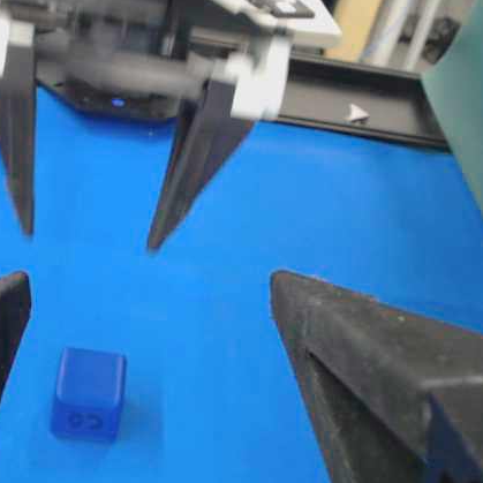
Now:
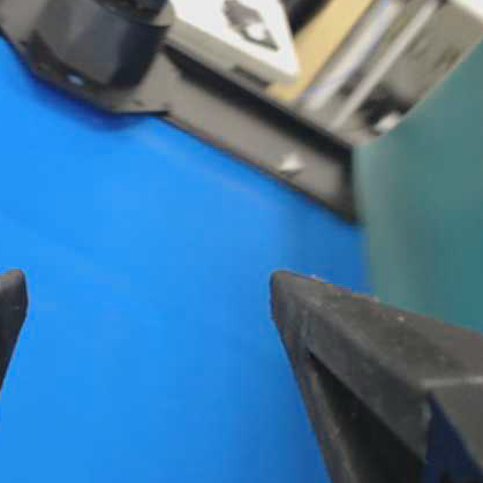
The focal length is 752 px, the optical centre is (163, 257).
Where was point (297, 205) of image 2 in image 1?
[376, 151]
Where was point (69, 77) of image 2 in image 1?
[111, 102]
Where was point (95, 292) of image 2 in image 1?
[191, 290]
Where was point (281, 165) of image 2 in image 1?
[348, 118]
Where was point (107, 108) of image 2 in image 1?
[156, 118]
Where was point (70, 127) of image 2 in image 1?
[126, 147]
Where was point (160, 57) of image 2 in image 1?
[195, 56]
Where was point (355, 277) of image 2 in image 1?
[459, 201]
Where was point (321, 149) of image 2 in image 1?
[385, 91]
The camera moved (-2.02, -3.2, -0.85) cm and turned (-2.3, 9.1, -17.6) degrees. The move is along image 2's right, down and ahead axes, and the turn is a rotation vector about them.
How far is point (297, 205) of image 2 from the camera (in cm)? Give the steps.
Same point in image 1: (376, 151)
Lens distortion: small
Corrected for the turn = (376, 151) rotated by (2.3, -9.1, 17.6) degrees = (280, 174)
Shift in y = 174 − 205 = -31 px
Pixels from centre = 174 − 257 = -83 px
Depth = (focal length × move down − pixels from centre × move ahead) ÷ shift = (752 × (-3.2) − (-83) × (-0.85)) ÷ (-31) = (-2406.4 − 70.55) ÷ (-31) = -2476.95 ÷ (-31) = 79.9 cm
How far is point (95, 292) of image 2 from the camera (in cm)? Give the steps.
Same point in image 1: (191, 290)
Lens distortion: small
Corrected for the turn = (191, 290) rotated by (2.3, -9.1, 17.6) degrees = (66, 249)
Shift in y = 249 − 292 = -43 px
Pixels from centre = 249 − 257 = -8 px
Depth = (focal length × move down − pixels from centre × move ahead) ÷ shift = (752 × (-3.2) − (-8) × (-0.85)) ÷ (-43) = (-2406.4 − 6.8) ÷ (-43) = -2413.2 ÷ (-43) = 56.1 cm
